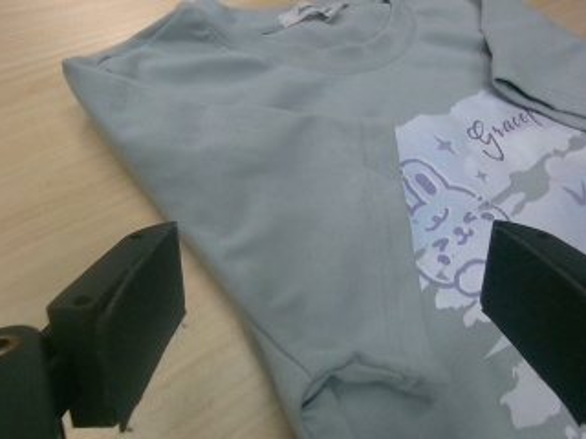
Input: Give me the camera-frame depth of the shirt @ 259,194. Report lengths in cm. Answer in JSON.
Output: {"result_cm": 18.7}
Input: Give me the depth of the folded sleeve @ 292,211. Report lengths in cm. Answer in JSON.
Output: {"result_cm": 18.6}
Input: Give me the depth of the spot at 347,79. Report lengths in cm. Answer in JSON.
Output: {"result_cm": 24.3}
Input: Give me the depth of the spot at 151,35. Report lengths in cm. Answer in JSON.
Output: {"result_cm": 22.7}
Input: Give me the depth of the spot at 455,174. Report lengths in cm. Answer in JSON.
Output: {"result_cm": 21.4}
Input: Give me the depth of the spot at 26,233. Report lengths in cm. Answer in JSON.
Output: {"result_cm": 16.0}
